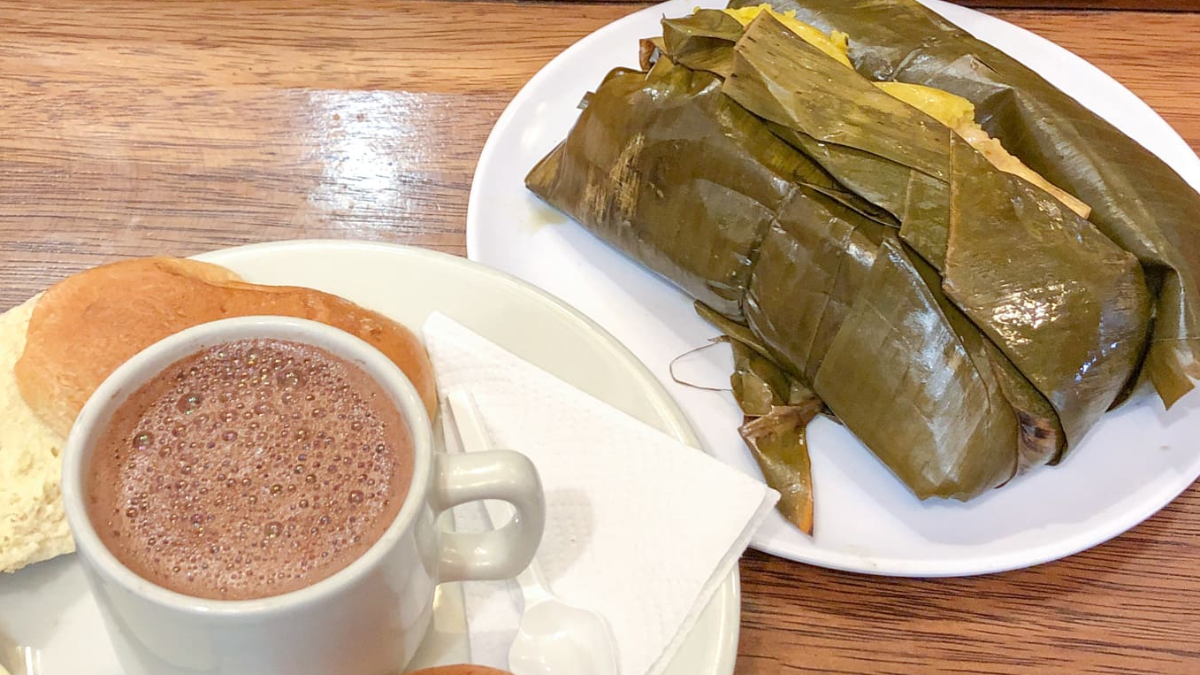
Next: overall length of the golden brown bun crust located at (165, 310). Best guess, 0.100 metres.
Test: the hot chocolate width greater than 0.1 metres? (yes/no) no
what's the real distance the golden brown bun crust located at (165, 310) to the white ceramic mug located at (325, 615) Best guess: 0.112 metres.
